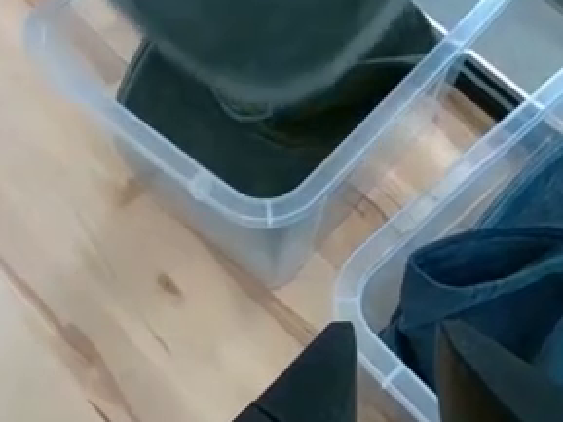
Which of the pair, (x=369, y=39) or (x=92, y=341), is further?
(x=92, y=341)

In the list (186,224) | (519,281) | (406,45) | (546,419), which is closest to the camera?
(546,419)

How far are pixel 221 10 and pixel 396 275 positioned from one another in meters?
0.164

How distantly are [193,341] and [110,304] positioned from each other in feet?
0.207

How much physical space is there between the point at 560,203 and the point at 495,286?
0.071m

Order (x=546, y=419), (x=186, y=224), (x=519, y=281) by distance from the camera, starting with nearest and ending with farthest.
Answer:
(x=546, y=419) → (x=519, y=281) → (x=186, y=224)

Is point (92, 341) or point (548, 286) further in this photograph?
point (92, 341)

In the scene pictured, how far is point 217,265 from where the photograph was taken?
0.449 meters

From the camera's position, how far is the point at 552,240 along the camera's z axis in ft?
1.057

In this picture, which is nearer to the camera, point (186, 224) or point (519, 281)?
point (519, 281)

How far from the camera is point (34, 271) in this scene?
45.1cm

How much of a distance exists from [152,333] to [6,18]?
309 millimetres

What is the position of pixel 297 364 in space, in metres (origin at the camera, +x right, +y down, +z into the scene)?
(0.002, 0.021, 0.085)

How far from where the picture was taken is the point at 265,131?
1.371 feet

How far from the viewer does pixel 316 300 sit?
433 mm

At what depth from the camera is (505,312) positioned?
12.15 inches

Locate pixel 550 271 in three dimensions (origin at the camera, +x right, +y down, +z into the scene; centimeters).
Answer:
(13.7, 3.1, 30.8)

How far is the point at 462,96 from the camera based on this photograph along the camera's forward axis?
0.506 meters

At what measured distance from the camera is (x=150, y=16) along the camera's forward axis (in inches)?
13.50

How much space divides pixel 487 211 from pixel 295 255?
13.5cm

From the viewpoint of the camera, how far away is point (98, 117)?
336mm

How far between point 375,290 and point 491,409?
8.57 inches

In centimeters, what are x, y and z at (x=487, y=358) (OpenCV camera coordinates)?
(2.9, 2.1, 8.6)
